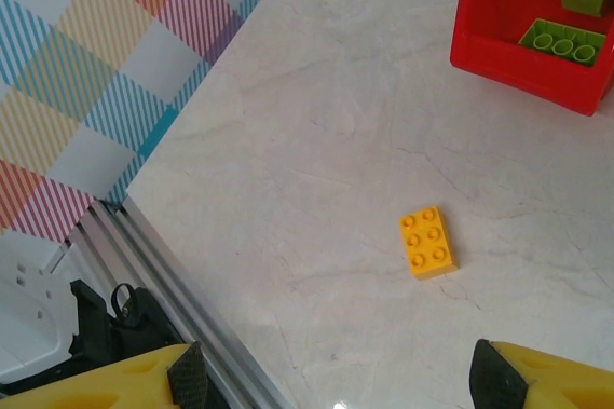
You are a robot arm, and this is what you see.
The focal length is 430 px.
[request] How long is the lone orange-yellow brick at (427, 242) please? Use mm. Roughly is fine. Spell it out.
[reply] Fifty millimetres.
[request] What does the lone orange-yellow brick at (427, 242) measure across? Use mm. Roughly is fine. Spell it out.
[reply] Thirty-three millimetres.
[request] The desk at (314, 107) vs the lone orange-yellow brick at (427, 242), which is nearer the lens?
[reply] The lone orange-yellow brick.
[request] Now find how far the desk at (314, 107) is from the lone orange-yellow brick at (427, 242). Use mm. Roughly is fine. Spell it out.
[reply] Two hundred thirteen millimetres.
